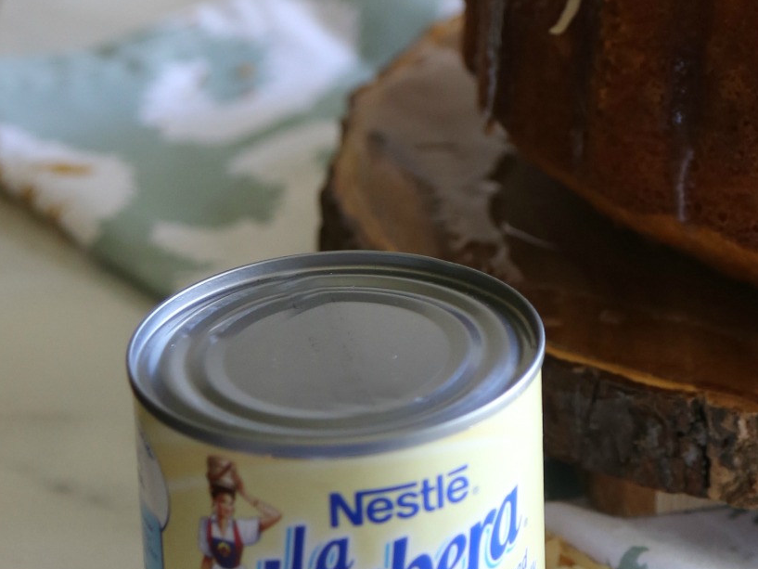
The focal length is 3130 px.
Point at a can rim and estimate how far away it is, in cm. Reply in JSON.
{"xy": [324, 265], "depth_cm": 60.8}
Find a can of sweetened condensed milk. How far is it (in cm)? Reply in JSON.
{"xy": [342, 538], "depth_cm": 55.3}
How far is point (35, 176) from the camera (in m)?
0.832
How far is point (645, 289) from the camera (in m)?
0.691
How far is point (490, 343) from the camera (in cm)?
58.3
